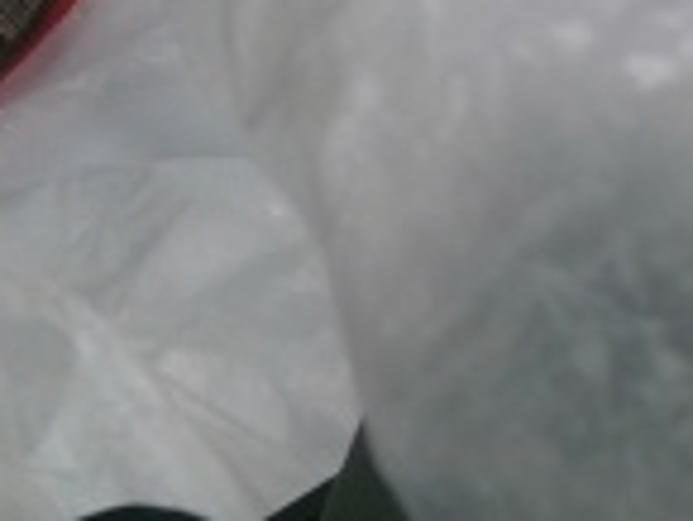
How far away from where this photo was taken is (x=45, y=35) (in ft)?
0.45

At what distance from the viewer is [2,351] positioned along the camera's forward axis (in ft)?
0.40

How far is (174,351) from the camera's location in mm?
120

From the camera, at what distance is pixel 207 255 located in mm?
129

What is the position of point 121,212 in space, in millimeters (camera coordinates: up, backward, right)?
(6, -136, -27)

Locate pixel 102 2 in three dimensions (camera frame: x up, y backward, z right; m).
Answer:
(0.037, -0.154, -0.034)

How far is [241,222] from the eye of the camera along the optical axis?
0.13 meters

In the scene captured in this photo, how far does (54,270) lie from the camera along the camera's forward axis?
0.13 metres

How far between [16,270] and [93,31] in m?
0.04

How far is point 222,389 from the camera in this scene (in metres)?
0.12

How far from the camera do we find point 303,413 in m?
0.11

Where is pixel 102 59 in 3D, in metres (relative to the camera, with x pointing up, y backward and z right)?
(0.029, -0.154, -0.034)

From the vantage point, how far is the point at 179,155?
14.3 centimetres
